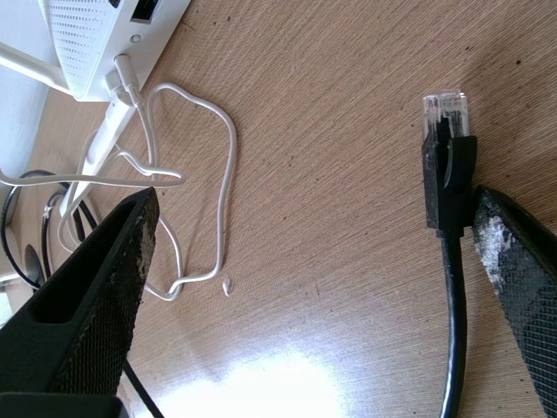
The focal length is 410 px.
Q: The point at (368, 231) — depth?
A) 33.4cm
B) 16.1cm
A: B
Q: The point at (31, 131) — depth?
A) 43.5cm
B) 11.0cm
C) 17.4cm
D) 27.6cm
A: A
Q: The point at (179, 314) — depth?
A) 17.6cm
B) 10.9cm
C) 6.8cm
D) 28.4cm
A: D
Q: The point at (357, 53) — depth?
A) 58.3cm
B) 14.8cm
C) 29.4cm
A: B
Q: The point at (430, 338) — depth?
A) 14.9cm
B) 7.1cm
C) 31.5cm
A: A
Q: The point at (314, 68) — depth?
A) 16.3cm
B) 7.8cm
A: A
